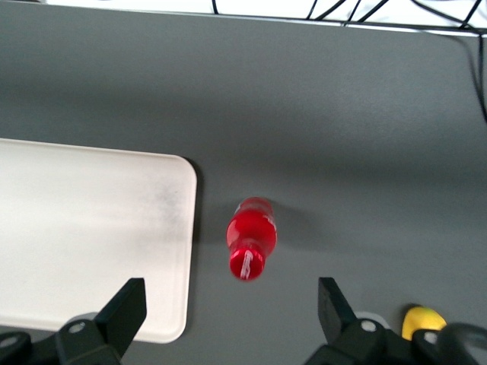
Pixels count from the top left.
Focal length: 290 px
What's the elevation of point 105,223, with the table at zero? 0.0 centimetres
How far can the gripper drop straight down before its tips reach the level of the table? 25.1 centimetres
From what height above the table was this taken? 40.0 centimetres
